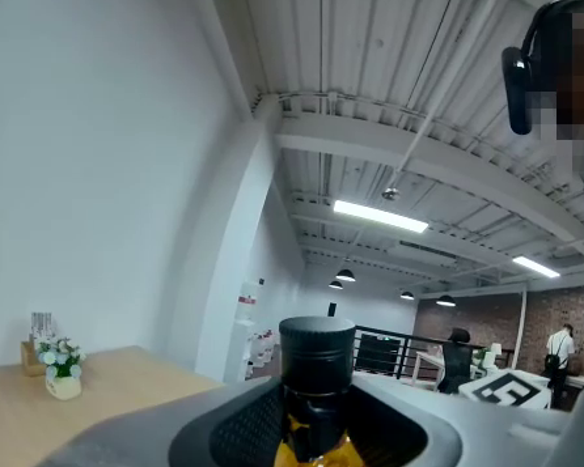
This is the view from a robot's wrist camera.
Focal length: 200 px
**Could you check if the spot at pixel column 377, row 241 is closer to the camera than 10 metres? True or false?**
true

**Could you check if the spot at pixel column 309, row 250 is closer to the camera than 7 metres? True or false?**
true

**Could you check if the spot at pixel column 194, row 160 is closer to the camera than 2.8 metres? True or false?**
true

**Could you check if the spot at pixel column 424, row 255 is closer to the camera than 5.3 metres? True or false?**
true

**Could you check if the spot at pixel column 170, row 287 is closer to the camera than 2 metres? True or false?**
true

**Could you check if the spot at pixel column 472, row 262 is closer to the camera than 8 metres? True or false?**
true

